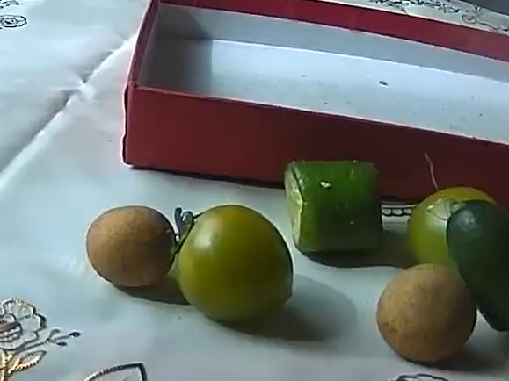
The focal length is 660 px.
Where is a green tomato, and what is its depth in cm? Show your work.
Position in the image: (232, 271)
Edges: (177, 281), (287, 245)
Size in pixels = √((287 − 177)² + (281 − 245)²) = 116 px
Physical size ≈ 3.3 cm
Distance = focal length × physical size / size in pixels = 660 × 3.3 / 116 = 18.8 cm
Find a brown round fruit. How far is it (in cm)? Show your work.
Position in the image: (129, 243)
Edges: (86, 247), (174, 247)
Size in pixels = 174 − 86 = 88 px
Physical size ≈ 2.6 cm
Distance = focal length × physical size / size in pixels = 660 × 2.6 / 88 = 19.5 cm
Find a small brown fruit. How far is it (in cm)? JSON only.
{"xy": [423, 306], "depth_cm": 17.2}
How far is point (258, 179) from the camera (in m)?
0.258
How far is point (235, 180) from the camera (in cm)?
26.1
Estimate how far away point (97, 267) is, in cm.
19.4
